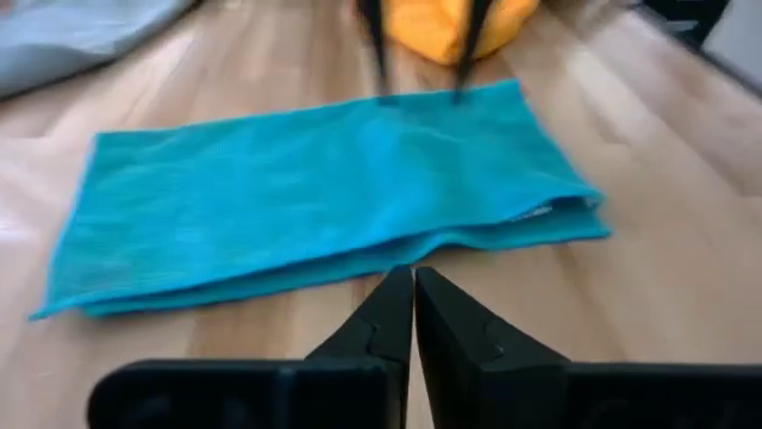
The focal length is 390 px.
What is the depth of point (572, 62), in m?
0.351
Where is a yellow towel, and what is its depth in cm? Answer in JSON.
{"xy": [426, 22], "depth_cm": 35.9}
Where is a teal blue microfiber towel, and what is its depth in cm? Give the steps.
Pixel: (244, 207)
Opposite edges: (64, 230), (568, 164)
Size in the image = sqrt((568 - 64)**2 + (230 - 164)**2) = 508 px
True size ~ 29.4 cm
Distance from the camera = focal length * true size / size in the image = 390 * 29.4 / 508 = 22.6 cm
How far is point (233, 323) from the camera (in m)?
0.169
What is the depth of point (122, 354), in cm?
15.8
